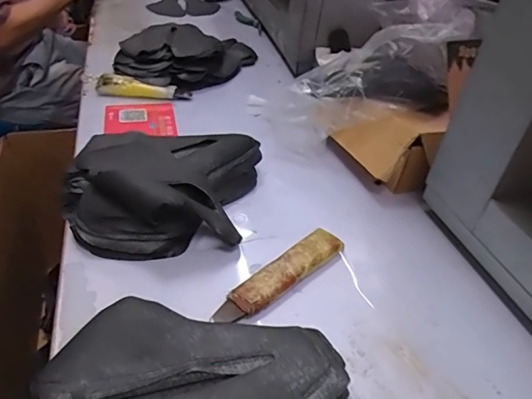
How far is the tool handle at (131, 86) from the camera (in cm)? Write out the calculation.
Edge pixels: (96, 83), (175, 90)
True size ~ 14.6 cm
Size in pixels = sqrt((175 - 96)**2 + (90 - 83)**2) = 79 px
Focal length ~ 440 px
Depth = focal length * true size / size in pixels = 440 * 14.6 / 79 = 81.3 cm
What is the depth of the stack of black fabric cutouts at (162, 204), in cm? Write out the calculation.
Edge pixels: (65, 180), (256, 185)
True size ~ 24.3 cm
Size in pixels = sqrt((256 - 65)**2 + (185 - 180)**2) = 191 px
Depth = focal length * true size / size in pixels = 440 * 24.3 / 191 = 56.0 cm
